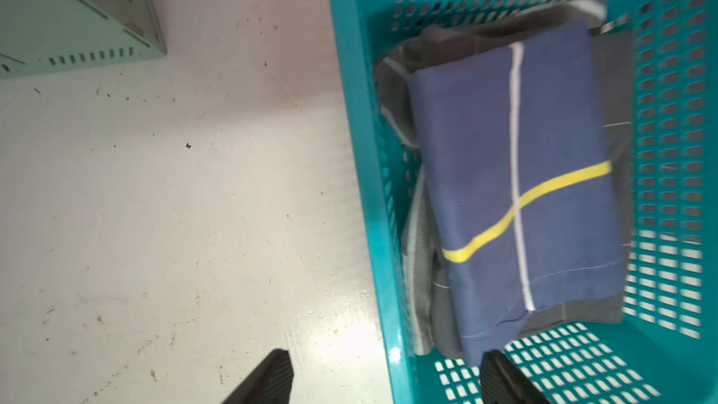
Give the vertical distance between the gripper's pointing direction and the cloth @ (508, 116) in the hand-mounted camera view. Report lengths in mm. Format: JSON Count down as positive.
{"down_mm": -61}
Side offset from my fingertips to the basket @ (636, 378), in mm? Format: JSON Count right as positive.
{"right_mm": 213}
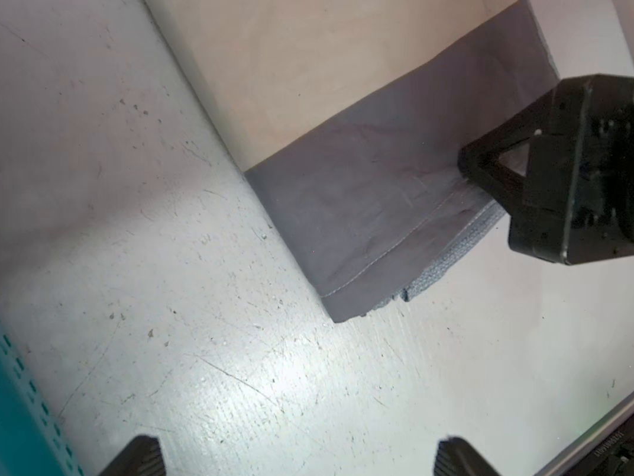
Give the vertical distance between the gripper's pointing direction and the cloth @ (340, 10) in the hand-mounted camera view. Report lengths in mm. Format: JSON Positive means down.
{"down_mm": -92}
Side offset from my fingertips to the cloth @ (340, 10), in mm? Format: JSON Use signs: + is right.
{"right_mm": 23}
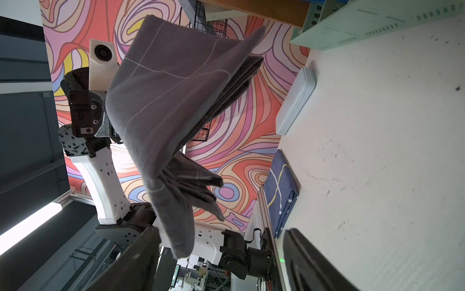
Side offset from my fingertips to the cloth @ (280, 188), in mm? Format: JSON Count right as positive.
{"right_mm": 157}
